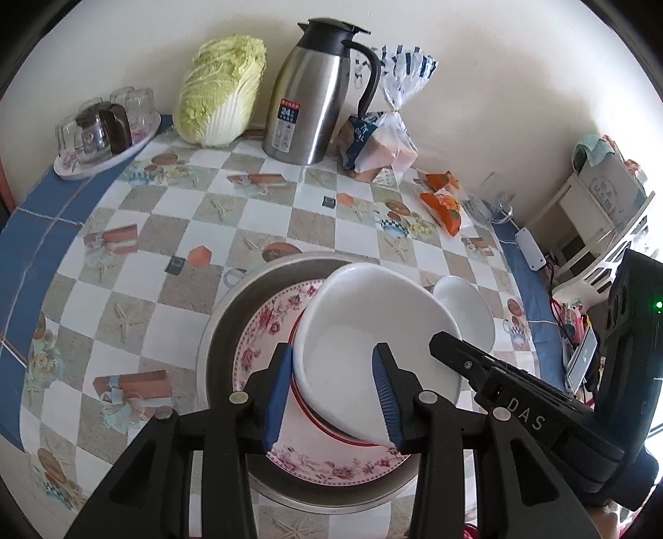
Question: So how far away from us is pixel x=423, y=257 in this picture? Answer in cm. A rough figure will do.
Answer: 39 cm

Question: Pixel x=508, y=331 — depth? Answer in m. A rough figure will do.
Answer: 0.37 m

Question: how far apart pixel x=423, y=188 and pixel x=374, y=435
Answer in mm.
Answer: 537 mm

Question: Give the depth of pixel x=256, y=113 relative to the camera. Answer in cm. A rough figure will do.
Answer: 43 cm

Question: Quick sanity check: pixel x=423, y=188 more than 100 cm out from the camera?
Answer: nope

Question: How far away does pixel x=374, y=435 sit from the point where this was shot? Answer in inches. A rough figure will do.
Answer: 4 in

